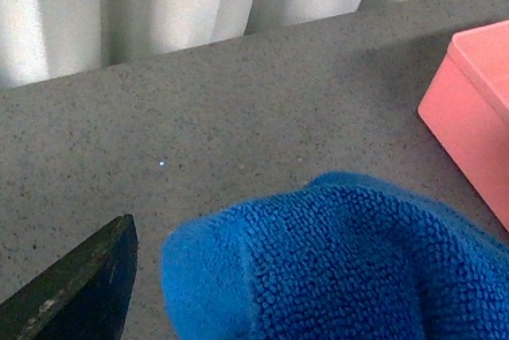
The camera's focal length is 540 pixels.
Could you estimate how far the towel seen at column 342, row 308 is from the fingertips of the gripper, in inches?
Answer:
0.5 in
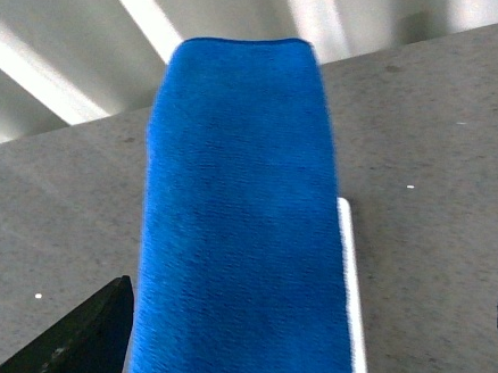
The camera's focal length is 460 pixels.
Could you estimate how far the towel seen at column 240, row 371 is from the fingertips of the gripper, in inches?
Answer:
4.2 in
